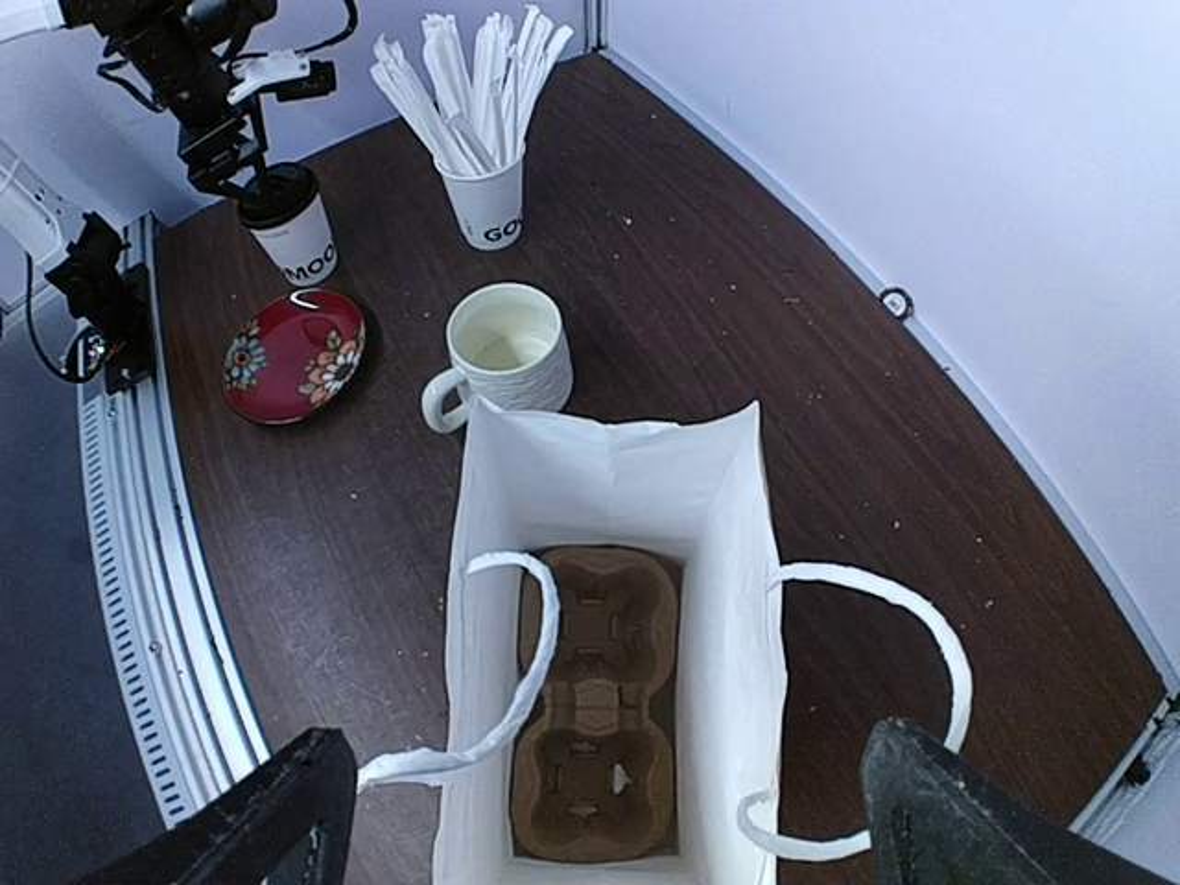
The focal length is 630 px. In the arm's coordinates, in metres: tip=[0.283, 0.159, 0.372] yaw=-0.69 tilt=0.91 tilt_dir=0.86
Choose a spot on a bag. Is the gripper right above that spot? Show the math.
Bag: pixel (550, 480)
Going straight down, the gripper lands at: (595, 756)
Offset right in the image ≈ -0.021 m
Offset up in the image ≈ 0.128 m
Image right, in the arm's axes = (cos(yaw), sin(yaw)) = (cos(-0.69), sin(-0.69)) = (0.771, -0.637)
Image up, in the arm's axes = (-sin(yaw), cos(yaw)) = (0.637, 0.771)
Move = offset right * image right + offset up * image up = -0.021 * (0.771, -0.637) + 0.128 * (0.637, 0.771) = (0.065, 0.112) m
Goal = tip + move = (0.283, 0.159) + (0.065, 0.112) = (0.348, 0.271) m
Length of the move = sqrt(0.065^2 + 0.112^2) = 0.129 m
Lined up (within 0.02 m)? 0.129 >= 0.02, so no
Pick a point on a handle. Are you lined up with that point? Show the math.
Handle: pixel (445, 423)
Going straight down, the gripper lands at: (595, 756)
Offset right in the image ≈ -0.120 m
Offset up in the image ≈ 0.256 m
Image right, in the arm's axes = (cos(yaw), sin(yaw)) = (cos(-0.69), sin(-0.69)) = (0.771, -0.637)
Image up, in the arm's axes = (-sin(yaw), cos(yaw)) = (0.637, 0.771)
Move = offset right * image right + offset up * image up = -0.120 * (0.771, -0.637) + 0.256 * (0.637, 0.771) = (0.071, 0.274) m
Goal = tip + move = (0.283, 0.159) + (0.071, 0.274) = (0.354, 0.433) m
Length of the move = sqrt(0.071^2 + 0.274^2) = 0.283 m
Lined up (within 0.02 m)? 0.283 >= 0.02, so no
